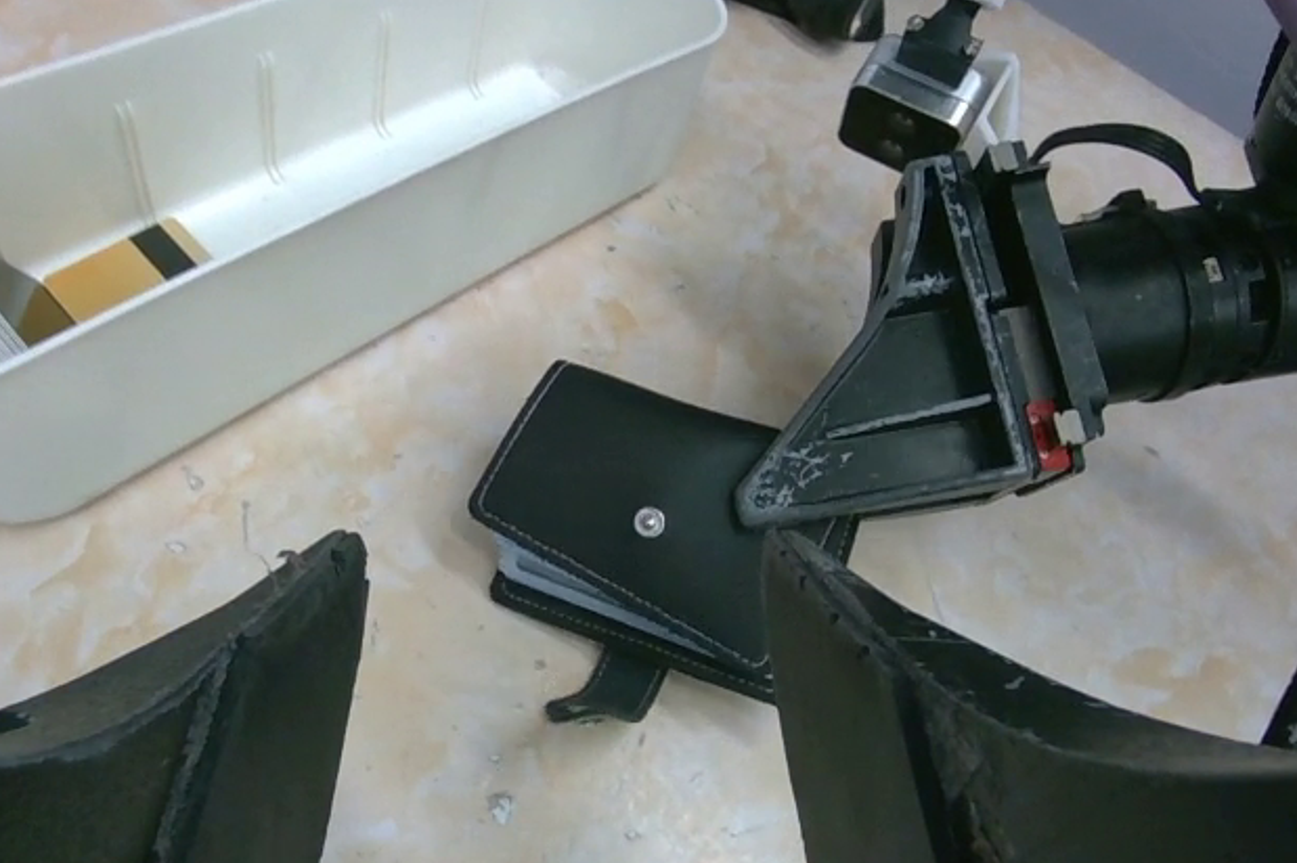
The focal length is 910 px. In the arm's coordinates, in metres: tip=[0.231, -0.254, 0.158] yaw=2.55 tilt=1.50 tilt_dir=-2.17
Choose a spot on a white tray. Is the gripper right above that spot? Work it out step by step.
White tray: pixel (350, 252)
Spot straight below the gripper: (484, 790)
Offset right in the picture ≈ -0.056 m
Offset up in the picture ≈ 0.144 m
Picture right, in the arm's axes = (cos(yaw), sin(yaw)) = (cos(2.55), sin(2.55)) = (-0.830, 0.558)
Picture up, in the arm's axes = (-sin(yaw), cos(yaw)) = (-0.558, -0.830)
Move = offset right * picture right + offset up * picture up = -0.056 * (-0.830, 0.558) + 0.144 * (-0.558, -0.830) = (-0.034, -0.151) m
Goal = tip + move = (0.231, -0.254) + (-0.034, -0.151) = (0.197, -0.405) m
Distance to move = sqrt((-0.034)^2 + (-0.151)^2) = 0.155 m
Lined up (within 0.02 m)? 0.155 >= 0.02, so no
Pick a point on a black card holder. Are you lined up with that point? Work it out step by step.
Black card holder: pixel (627, 505)
Spot straight below the gripper: (484, 790)
Offset right in the picture ≈ 0.035 m
Offset up in the picture ≈ 0.072 m
Picture right, in the arm's axes = (cos(yaw), sin(yaw)) = (cos(2.55), sin(2.55)) = (-0.830, 0.558)
Picture up, in the arm's axes = (-sin(yaw), cos(yaw)) = (-0.558, -0.830)
Move = offset right * picture right + offset up * picture up = 0.035 * (-0.830, 0.558) + 0.072 * (-0.558, -0.830) = (-0.069, -0.040) m
Goal = tip + move = (0.231, -0.254) + (-0.069, -0.040) = (0.162, -0.294) m
Distance to move = sqrt((-0.069)^2 + (-0.040)^2) = 0.080 m
Lined up (within 0.02 m)? 0.080 >= 0.02, so no
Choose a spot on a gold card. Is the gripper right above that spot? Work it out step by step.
Gold card: pixel (124, 267)
Spot straight below the gripper: (484, 790)
Offset right in the picture ≈ -0.145 m
Offset up in the picture ≈ 0.174 m
Picture right, in the arm's axes = (cos(yaw), sin(yaw)) = (cos(2.55), sin(2.55)) = (-0.830, 0.558)
Picture up, in the arm's axes = (-sin(yaw), cos(yaw)) = (-0.558, -0.830)
Move = offset right * picture right + offset up * picture up = -0.145 * (-0.830, 0.558) + 0.174 * (-0.558, -0.830) = (0.023, -0.225) m
Goal = tip + move = (0.231, -0.254) + (0.023, -0.225) = (0.254, -0.479) m
Distance to move = sqrt(0.023^2 + (-0.225)^2) = 0.226 m
Lined up (within 0.02 m)? 0.226 >= 0.02, so no
